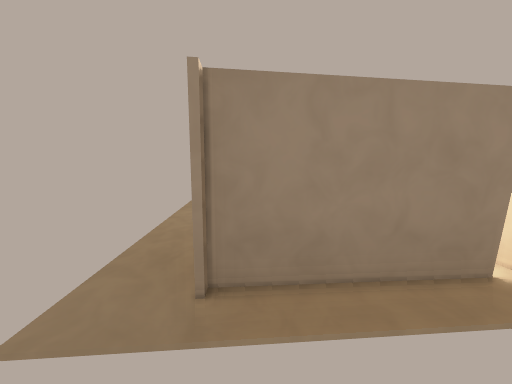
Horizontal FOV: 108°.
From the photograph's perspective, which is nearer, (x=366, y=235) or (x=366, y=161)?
(x=366, y=161)

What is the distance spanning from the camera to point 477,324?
139.8cm

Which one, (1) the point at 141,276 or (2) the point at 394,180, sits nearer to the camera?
(2) the point at 394,180

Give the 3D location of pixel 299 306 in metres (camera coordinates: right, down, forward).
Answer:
(0.360, 0.947, 1.543)

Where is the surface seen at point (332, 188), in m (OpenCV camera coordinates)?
(0.698, -0.032, 1.701)

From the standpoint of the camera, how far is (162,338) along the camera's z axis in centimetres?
124.2

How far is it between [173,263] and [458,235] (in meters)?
3.041

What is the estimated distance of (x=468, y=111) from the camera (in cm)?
169.5

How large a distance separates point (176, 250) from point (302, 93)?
2.342 metres

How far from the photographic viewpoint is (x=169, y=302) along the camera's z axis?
1.560m

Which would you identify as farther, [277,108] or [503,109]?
[503,109]

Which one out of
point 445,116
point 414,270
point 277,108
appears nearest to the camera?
point 277,108

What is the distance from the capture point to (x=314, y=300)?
161.4 cm

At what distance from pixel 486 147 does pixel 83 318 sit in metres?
3.740

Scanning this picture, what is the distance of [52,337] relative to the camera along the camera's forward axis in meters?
1.235

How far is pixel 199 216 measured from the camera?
4.917ft

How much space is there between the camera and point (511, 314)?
1499 mm

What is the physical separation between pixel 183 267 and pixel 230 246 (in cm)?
76.8

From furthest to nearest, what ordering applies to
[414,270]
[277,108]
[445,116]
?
[414,270], [445,116], [277,108]

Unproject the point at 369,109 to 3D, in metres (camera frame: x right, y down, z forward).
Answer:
(0.985, -0.716, 1.618)

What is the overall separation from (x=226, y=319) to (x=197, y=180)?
42.32 inches

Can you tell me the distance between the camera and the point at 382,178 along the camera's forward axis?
172.6cm

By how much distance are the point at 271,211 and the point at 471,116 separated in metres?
2.024
